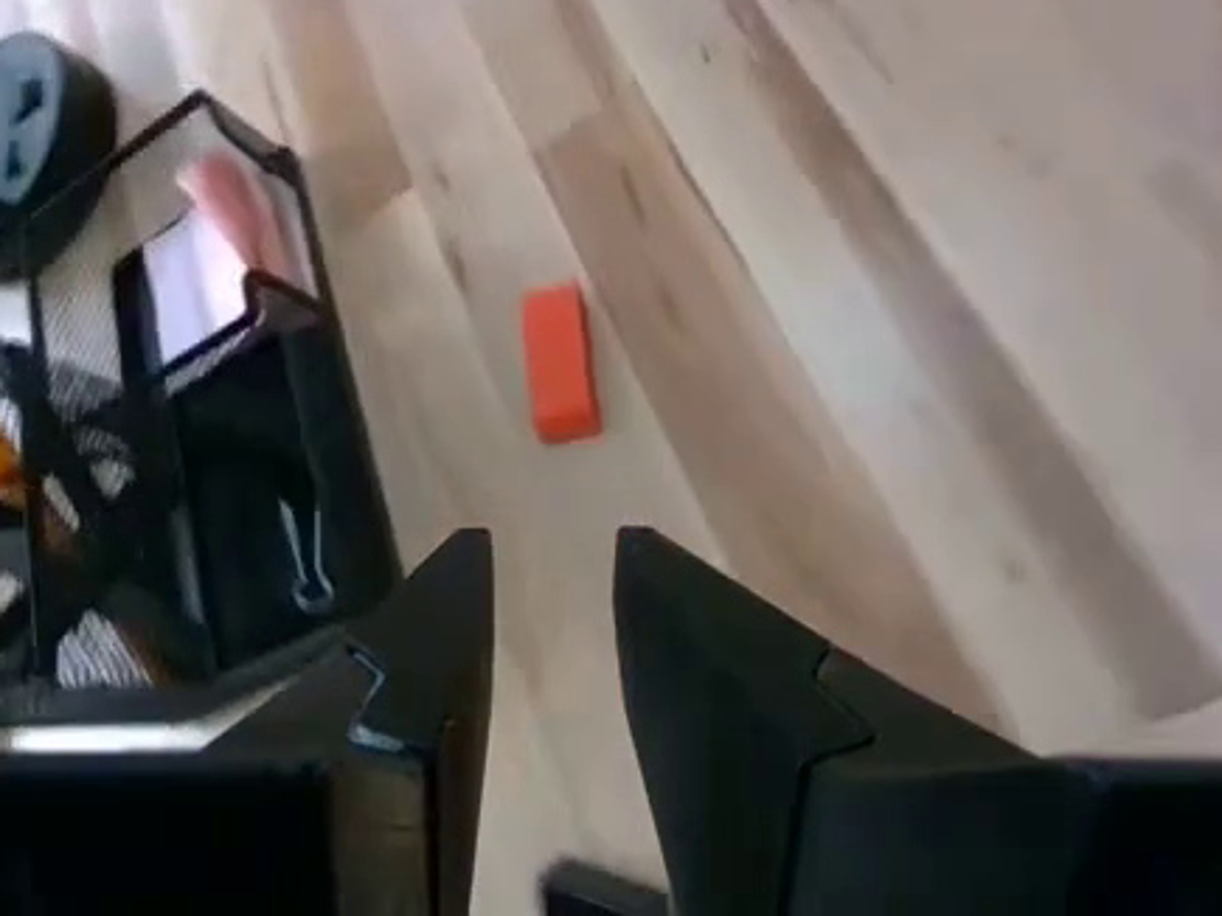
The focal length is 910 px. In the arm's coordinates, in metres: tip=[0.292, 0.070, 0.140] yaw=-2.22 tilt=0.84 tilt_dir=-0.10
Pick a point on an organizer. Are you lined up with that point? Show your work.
Organizer: at (189, 467)
Where the gripper would land if it went straight down: (807, 657)
Error right in the picture ≈ -0.196 m
Error up in the picture ≈ 0.071 m
Picture right, in the arm's axes = (cos(yaw), sin(yaw)) = (cos(-2.22), sin(-2.22)) = (-0.605, -0.797)
Picture up, in the arm's axes = (-sin(yaw), cos(yaw)) = (0.797, -0.605)
Move = error right · picture right + error up · picture up = -0.196 · (-0.605, -0.797) + 0.071 · (0.797, -0.605) = (0.175, 0.113) m
Target = tip + move = (0.292, 0.070) + (0.175, 0.113) = (0.467, 0.183) m
Length of the move = √(0.175² + 0.113²) = 0.208 m
Lined up (within 0.02 m)? 0.208 ≥ 0.02, so no
